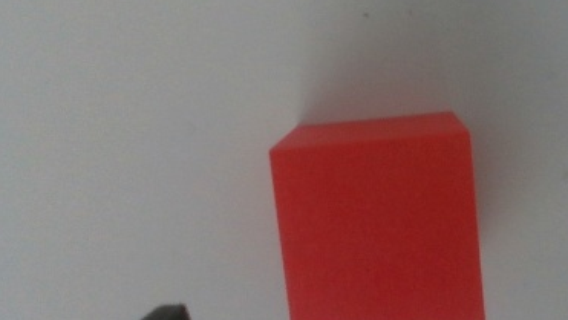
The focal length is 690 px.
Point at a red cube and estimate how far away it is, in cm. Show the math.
Position in the image: (374, 178)
Opposite edges: (280, 234), (475, 217)
Apparent span = sqrt((475 - 280)**2 + (234 - 217)**2) = 196 px
Actual span ~ 4.7 cm
Distance = focal length * actual span / apparent span = 690 * 4.7 / 196 = 16.5 cm
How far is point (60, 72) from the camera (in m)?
0.213
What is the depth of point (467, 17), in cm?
21.1
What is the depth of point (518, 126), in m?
0.215
